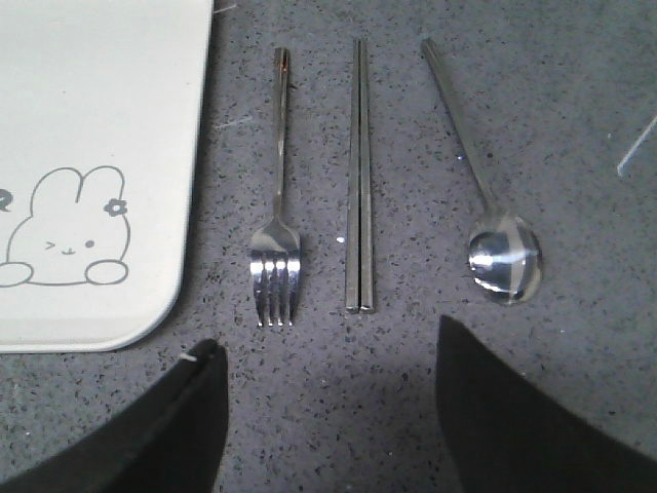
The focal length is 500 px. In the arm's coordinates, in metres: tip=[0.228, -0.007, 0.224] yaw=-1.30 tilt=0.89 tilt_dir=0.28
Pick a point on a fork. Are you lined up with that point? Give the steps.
Fork: at (274, 241)
Going straight down, the gripper lands at: (343, 447)
Offset right in the image: about -0.032 m
Offset up in the image: about 0.095 m
Image right, in the arm's axes = (cos(yaw), sin(yaw)) = (cos(-1.30), sin(-1.30)) = (0.267, -0.964)
Image up, in the arm's axes = (-sin(yaw), cos(yaw)) = (0.964, 0.267)
Move = offset right * image right + offset up * image up = -0.032 * (0.267, -0.964) + 0.095 * (0.964, 0.267) = (0.083, 0.056) m
New position = tip + move = (0.228, -0.007) + (0.083, 0.056) = (0.311, 0.049) m
Distance to move = sqrt(0.083^2 + 0.056^2) = 0.100 m
Lined up (within 0.02 m)? 0.100 >= 0.02, so no
